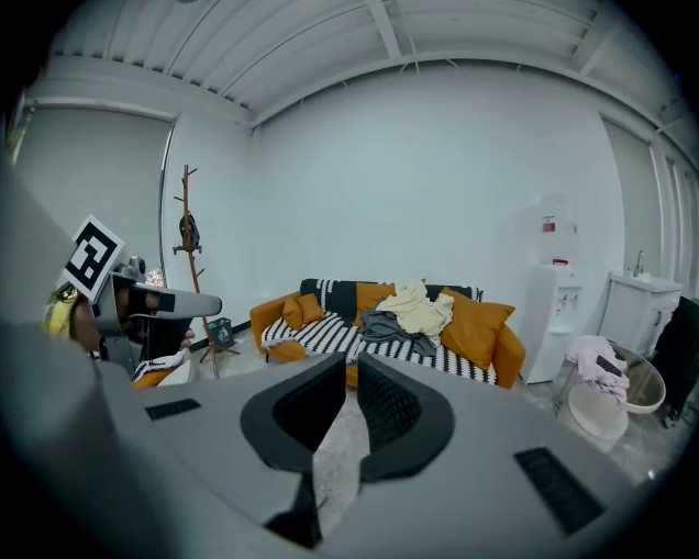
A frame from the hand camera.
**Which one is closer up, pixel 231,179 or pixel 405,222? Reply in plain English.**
Pixel 405,222 is in front.

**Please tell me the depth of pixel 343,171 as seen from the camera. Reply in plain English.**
About 1.30 metres.

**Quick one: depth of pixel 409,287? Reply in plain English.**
Roughly 1.07 metres.

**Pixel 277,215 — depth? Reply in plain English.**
Roughly 1.69 metres.

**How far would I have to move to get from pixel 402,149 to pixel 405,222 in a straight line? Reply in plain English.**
I'd say 0.60 metres.

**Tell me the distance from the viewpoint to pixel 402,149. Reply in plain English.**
That's 1.07 metres.

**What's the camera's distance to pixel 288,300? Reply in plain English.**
Roughly 1.34 metres from the viewpoint.

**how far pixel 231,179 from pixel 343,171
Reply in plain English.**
Just about 1.38 metres.

